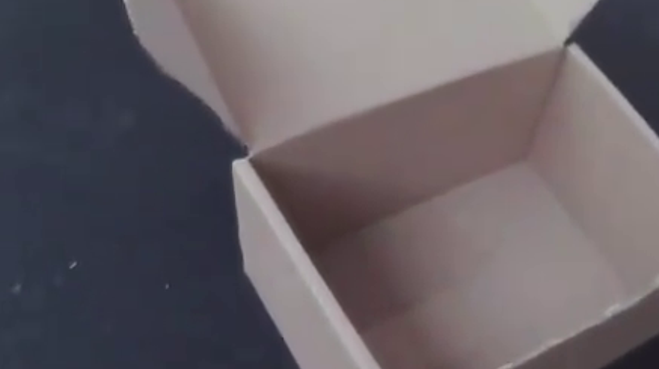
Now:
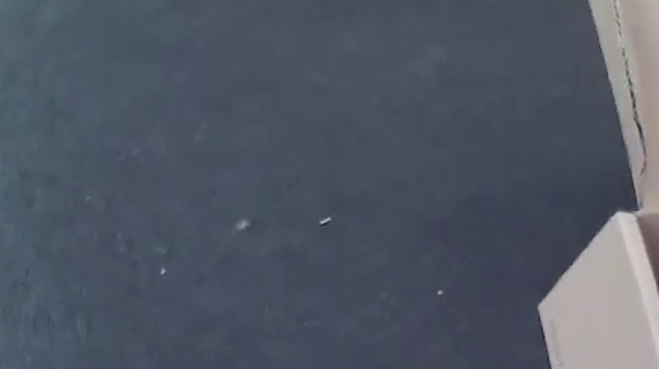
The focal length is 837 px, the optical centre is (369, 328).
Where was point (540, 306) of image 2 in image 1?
[244, 269]
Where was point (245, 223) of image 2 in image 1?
[18, 286]
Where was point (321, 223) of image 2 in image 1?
[71, 268]
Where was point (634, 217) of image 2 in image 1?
[246, 160]
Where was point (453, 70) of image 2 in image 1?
[145, 125]
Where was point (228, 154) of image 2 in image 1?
out of view
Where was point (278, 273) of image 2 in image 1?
[48, 313]
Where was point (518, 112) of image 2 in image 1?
[200, 137]
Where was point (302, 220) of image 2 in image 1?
[57, 271]
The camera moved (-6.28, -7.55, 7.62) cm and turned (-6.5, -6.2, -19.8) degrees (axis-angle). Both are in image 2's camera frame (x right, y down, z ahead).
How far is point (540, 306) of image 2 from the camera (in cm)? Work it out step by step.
Match in image 1: (244, 269)
Lens distortion: small
With the camera's turn undone = (244, 269) rotated by (6.5, 6.2, 19.8) degrees = (376, 151)
Parallax in x = 376 - 540 = -164 px
Pixels from centre = 376 - 369 = 7 px
Depth = (focal length * move right - pixels from centre * move ahead) / parallax = (837 * (-6.28) - 7 * 7.62) / (-164) = (-5256.36 - 53.34) / (-164) = -5309.7 / (-164) = 32.4 cm
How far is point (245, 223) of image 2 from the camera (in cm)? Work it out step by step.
Match in image 1: (18, 286)
Lens distortion: too large to triangulate
Depth: about 31.9 cm
